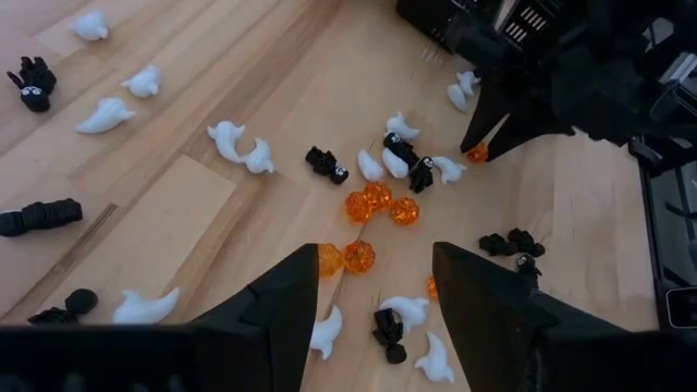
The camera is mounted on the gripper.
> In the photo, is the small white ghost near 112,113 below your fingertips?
No
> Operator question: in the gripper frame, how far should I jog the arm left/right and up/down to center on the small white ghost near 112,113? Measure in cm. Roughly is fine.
Left 16 centimetres, up 3 centimetres
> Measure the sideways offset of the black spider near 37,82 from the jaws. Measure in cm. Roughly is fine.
Left 20 centimetres
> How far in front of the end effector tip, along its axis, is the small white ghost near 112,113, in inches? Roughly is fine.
5 inches
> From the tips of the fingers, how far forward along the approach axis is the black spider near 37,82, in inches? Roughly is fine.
5 inches
